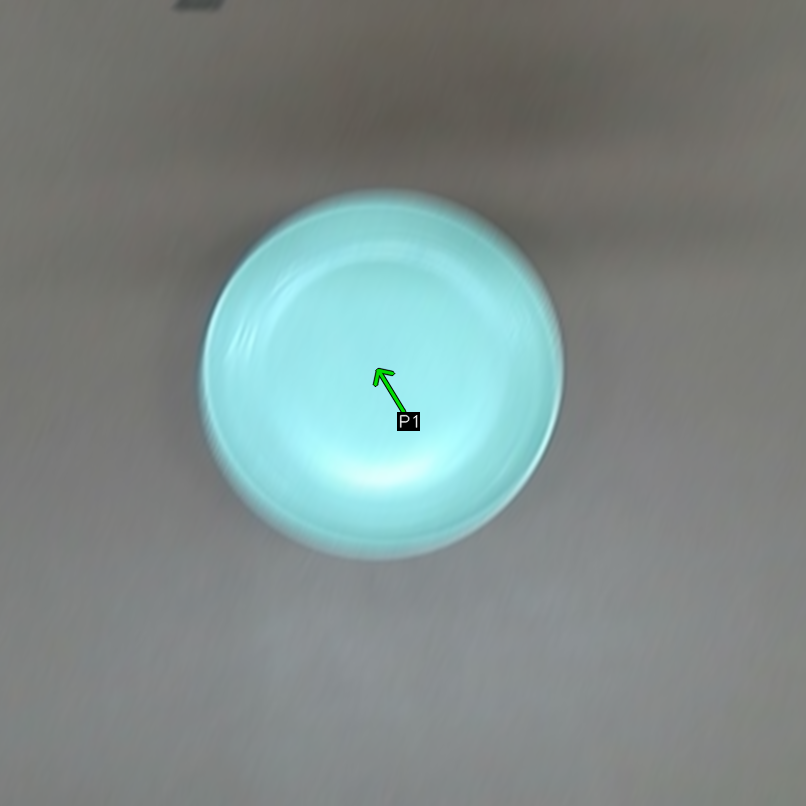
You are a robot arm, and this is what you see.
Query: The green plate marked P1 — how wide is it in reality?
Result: 19.7 centimeters.
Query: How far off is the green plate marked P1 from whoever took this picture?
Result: 57.0 centimeters.
